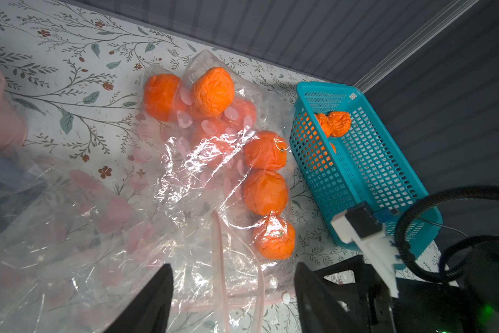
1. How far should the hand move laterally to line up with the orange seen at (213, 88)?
Left by 0.026 metres.
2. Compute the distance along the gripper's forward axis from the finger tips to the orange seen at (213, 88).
Approximately 0.209 metres.
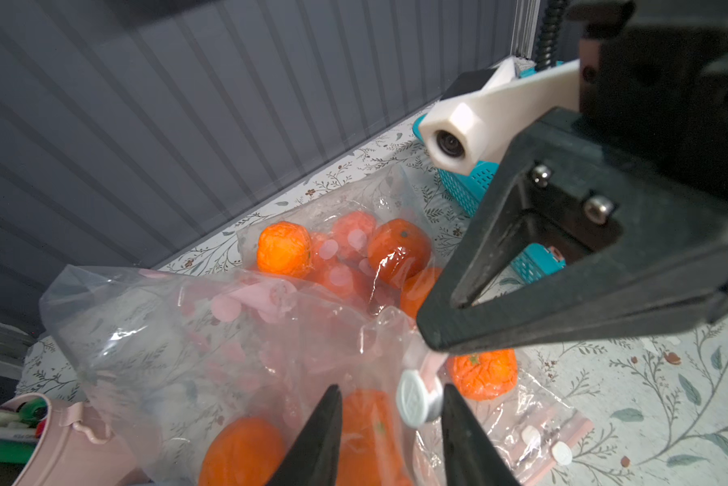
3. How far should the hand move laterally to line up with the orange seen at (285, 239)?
Left by 0.109 metres.
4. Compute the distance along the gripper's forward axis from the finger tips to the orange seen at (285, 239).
Approximately 0.195 metres.
